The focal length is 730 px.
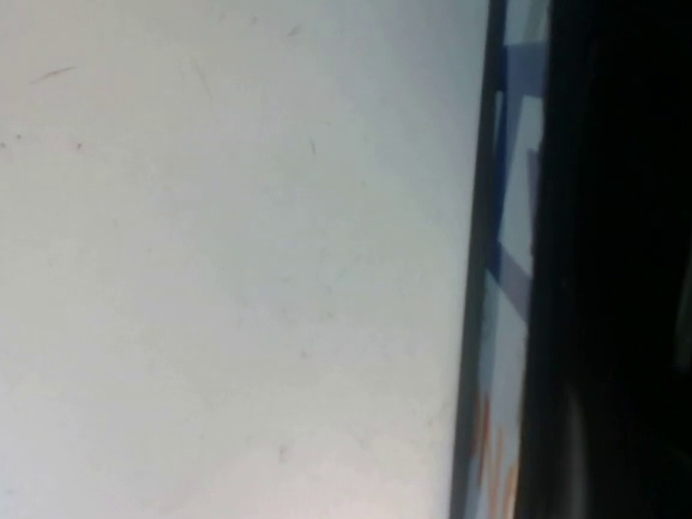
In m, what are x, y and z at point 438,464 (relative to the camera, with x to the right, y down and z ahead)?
(0.020, 0.044, 0.157)

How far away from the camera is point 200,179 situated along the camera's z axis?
143 millimetres

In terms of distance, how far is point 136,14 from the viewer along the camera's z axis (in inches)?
5.33

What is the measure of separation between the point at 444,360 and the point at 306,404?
0.031 meters

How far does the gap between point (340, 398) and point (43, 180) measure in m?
0.074

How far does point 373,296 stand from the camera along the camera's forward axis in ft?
0.486

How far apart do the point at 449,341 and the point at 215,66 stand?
0.071 m

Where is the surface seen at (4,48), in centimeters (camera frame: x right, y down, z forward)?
(-6.4, -3.9, 13.8)

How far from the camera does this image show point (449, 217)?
5.61 inches

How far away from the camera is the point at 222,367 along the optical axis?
15.3 centimetres

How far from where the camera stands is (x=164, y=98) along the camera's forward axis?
5.47 inches

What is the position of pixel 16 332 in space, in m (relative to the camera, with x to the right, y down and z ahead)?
(-0.068, 0.015, 0.153)

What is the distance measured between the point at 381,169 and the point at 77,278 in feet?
0.215

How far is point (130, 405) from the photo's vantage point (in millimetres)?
156

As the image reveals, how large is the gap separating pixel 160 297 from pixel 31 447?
0.046 m

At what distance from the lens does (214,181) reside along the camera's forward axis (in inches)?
5.62

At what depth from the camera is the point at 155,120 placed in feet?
0.460

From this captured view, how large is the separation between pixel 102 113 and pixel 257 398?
6.6 centimetres
